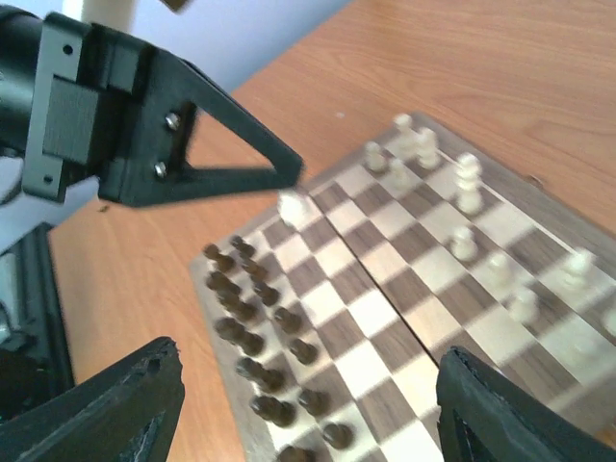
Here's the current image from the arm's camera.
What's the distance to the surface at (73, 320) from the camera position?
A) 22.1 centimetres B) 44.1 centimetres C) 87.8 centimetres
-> B
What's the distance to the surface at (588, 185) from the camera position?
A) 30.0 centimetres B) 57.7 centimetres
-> A
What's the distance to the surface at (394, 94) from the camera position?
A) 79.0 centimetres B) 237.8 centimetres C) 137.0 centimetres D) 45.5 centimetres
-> D
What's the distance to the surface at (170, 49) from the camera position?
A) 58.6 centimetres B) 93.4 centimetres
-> A
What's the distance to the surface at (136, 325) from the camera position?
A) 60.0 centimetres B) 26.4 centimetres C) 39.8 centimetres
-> C
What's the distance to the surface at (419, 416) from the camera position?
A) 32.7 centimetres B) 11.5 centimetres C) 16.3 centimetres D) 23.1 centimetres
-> D
